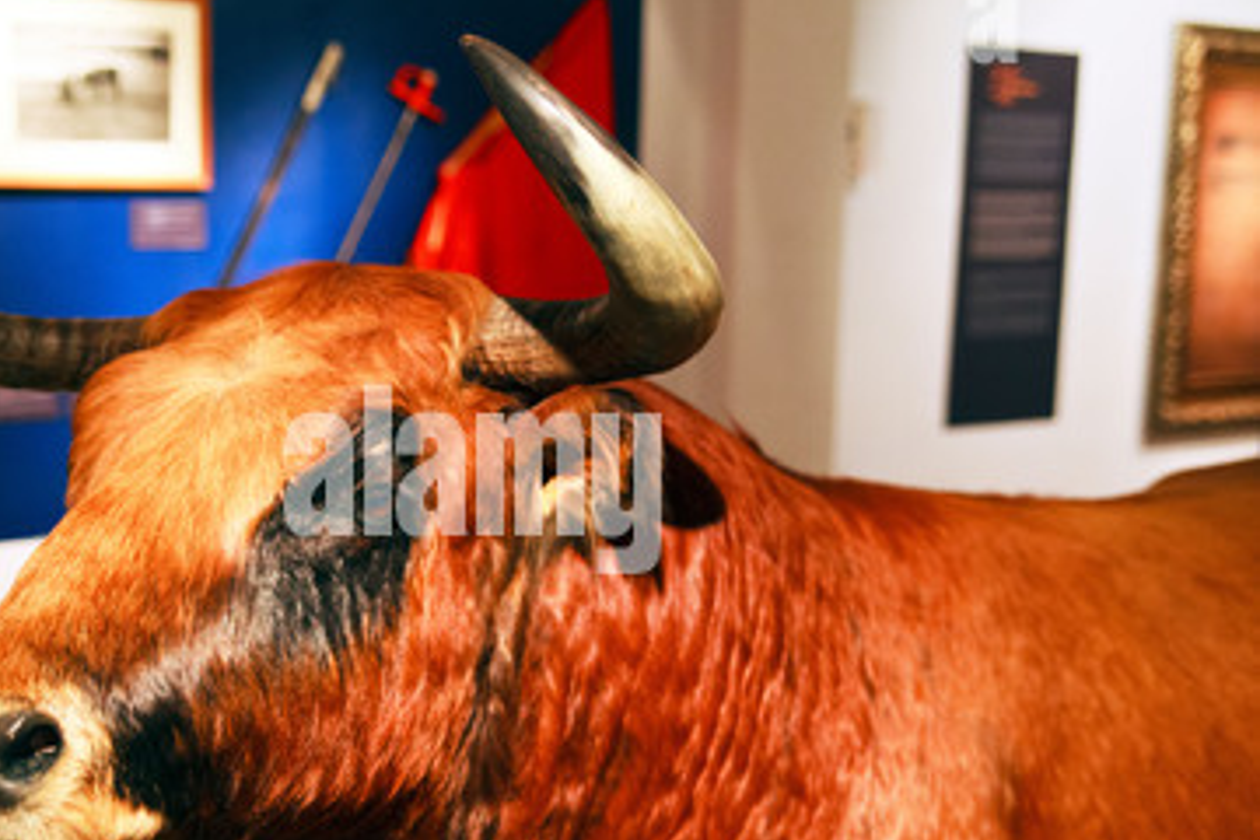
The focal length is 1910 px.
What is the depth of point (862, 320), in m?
4.57
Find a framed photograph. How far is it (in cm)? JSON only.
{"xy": [89, 85], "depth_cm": 397.8}
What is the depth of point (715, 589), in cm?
242.8
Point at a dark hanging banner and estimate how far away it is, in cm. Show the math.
Position in the image: (1013, 239)
Opposite edges: (999, 418), (1027, 54)
Apparent span = √((1027 − 999)² + (418 − 54)²) = 365 px
Real span ≈ 88.8 cm
Depth = focal length × real span / apparent span = 1910 × 88.8 / 365 = 464.7 cm
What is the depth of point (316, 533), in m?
2.22
